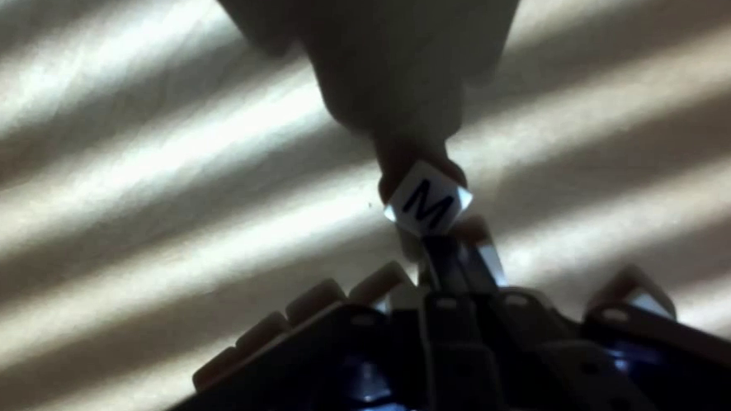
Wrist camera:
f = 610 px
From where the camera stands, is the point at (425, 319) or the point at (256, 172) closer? Closer: the point at (425, 319)
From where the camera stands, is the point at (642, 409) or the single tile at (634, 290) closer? Closer: the point at (642, 409)
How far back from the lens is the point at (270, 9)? Estimated at 162 millimeters.
